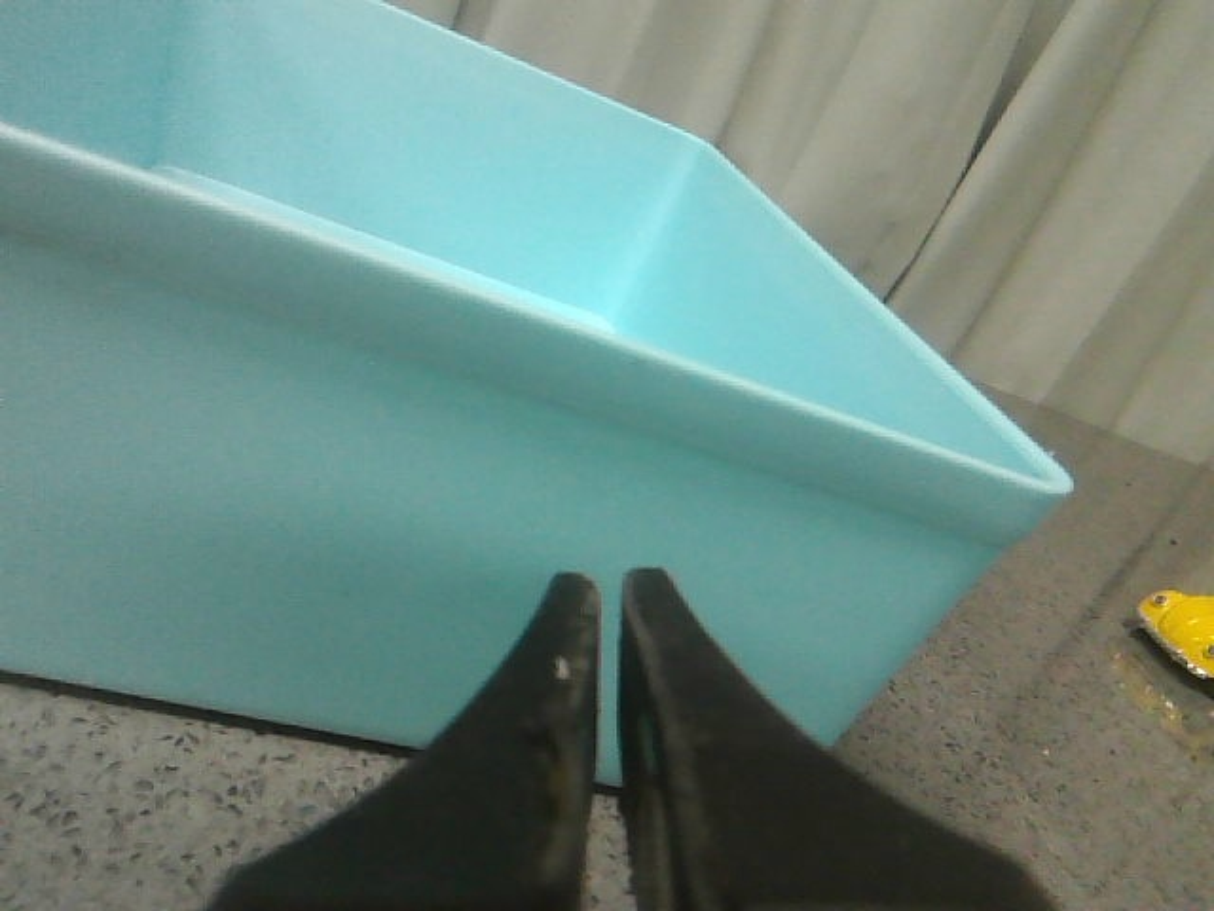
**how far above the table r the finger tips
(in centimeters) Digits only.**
7.9

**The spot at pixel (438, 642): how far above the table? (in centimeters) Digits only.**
3.6

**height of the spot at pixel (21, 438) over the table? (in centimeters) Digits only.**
5.8

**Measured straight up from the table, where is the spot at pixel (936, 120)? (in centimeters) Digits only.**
15.7

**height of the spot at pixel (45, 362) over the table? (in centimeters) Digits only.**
7.3

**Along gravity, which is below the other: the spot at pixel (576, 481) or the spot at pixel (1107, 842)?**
spot at pixel (1107, 842)

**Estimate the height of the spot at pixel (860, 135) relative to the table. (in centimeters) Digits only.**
13.1

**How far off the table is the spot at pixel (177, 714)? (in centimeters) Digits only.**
0.0

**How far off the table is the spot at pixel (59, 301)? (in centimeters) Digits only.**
8.4

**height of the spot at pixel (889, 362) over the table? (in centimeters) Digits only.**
9.7

